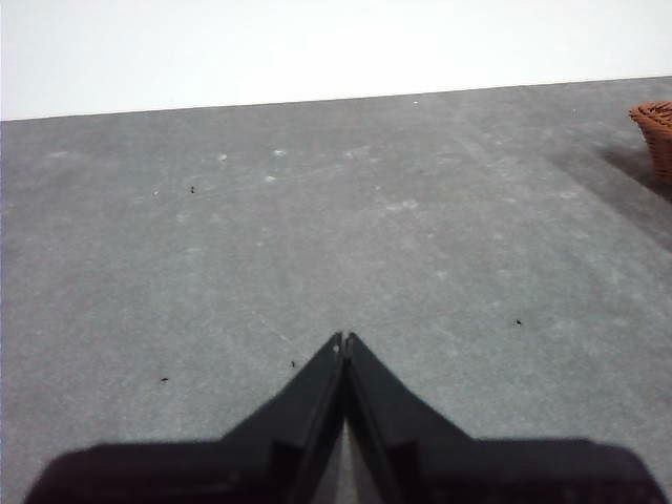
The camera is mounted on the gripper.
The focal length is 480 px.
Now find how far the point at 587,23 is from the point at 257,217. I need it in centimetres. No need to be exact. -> 63
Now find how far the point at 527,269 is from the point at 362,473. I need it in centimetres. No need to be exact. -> 29
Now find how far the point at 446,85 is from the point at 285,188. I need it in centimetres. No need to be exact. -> 40
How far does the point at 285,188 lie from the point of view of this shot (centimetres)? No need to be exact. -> 47
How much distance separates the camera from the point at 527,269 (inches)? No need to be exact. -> 14
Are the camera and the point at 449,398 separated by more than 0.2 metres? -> Yes
